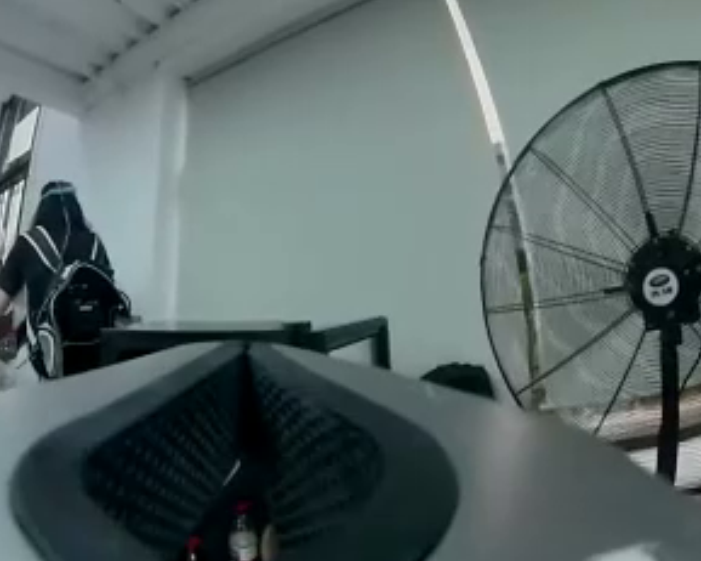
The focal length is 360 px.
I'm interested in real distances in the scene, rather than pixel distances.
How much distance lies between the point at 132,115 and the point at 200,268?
4.086 feet

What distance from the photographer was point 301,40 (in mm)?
1736

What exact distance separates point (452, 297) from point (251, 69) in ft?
5.466

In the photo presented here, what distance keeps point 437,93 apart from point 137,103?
1.997m

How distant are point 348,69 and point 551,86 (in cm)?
94.3

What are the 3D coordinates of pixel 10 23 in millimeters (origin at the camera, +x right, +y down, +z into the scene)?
(-2259, -1631, 1338)

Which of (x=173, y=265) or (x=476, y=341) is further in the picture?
(x=173, y=265)

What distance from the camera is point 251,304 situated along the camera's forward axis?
1850 millimetres

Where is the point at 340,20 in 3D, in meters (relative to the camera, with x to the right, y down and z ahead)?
(0.017, -1.359, 1.646)

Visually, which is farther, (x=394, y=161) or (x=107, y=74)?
(x=107, y=74)

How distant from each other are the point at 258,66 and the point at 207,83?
1.421 ft

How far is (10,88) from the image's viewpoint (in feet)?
5.615

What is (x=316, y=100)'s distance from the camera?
5.609 ft

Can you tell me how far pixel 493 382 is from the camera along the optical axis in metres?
1.477

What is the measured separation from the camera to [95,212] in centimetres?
215.9

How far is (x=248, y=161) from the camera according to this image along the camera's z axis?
186.9 cm

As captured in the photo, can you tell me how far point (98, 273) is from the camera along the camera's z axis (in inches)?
44.08

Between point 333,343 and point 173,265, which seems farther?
point 173,265

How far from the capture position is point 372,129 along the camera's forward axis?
1.606m

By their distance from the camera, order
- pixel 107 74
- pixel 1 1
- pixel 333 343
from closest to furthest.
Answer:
pixel 333 343
pixel 1 1
pixel 107 74

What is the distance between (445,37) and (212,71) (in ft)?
4.907

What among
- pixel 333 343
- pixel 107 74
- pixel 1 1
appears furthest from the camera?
pixel 107 74

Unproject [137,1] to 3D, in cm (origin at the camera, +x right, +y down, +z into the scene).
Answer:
(-126.7, -169.3, 154.0)
